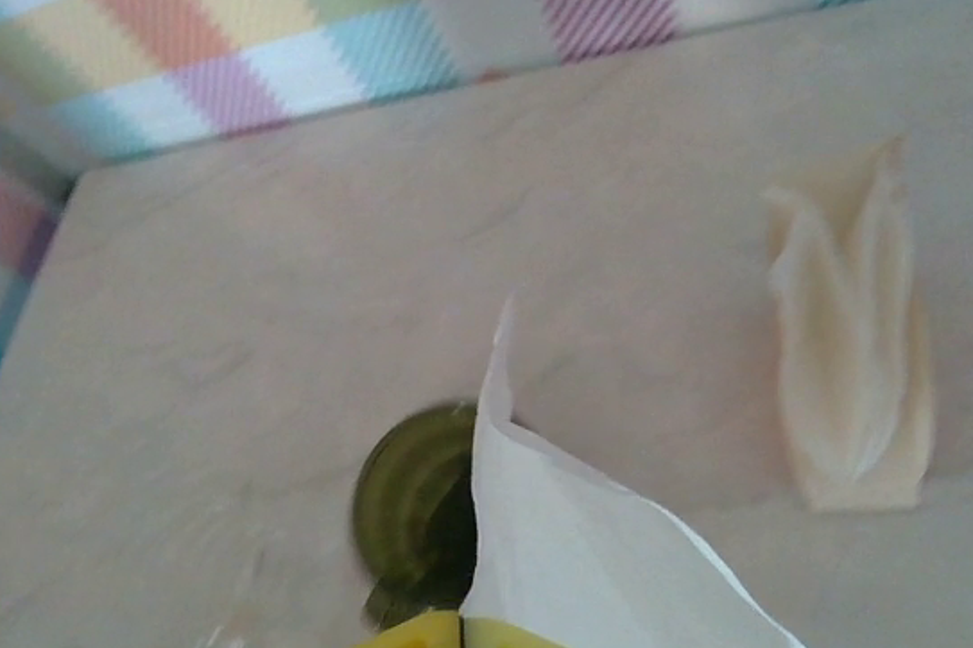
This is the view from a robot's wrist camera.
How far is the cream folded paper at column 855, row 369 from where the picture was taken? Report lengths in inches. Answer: 11.6 in.
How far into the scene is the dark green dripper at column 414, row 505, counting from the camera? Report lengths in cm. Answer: That's 38.2 cm.
